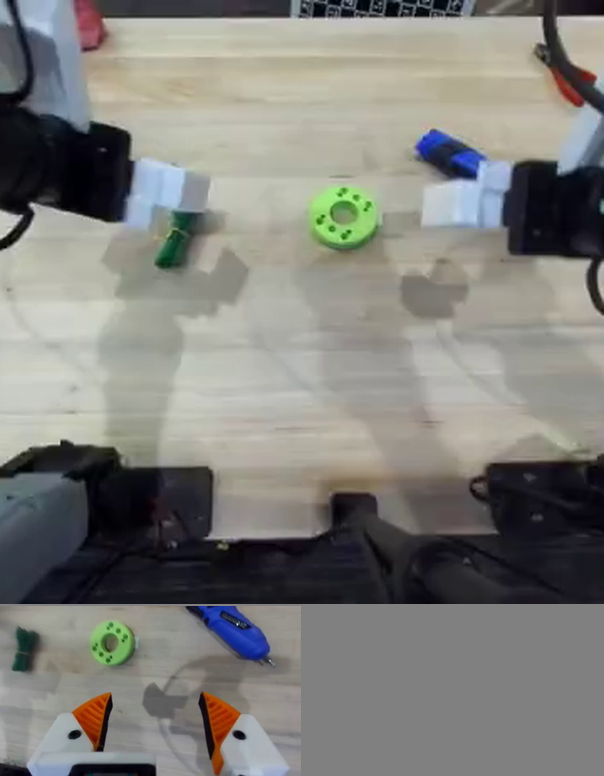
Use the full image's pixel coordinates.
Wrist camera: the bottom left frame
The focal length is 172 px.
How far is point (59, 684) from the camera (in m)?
0.389
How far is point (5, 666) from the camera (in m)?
0.420
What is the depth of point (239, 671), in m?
0.305
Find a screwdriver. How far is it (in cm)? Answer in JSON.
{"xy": [233, 629], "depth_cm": 26.5}
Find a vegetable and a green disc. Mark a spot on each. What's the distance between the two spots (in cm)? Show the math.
Vegetable: at (23, 649), depth ≈ 38.2 cm
Green disc: at (111, 642), depth ≈ 35.3 cm
Offset across the image ≈ 20.4 cm
Depth offset = 38.2 − 35.3 = 2.9 cm
Total distance = √(offset across the image² + depth offset²) = √(20.4² + 2.9²) = 20.6 cm
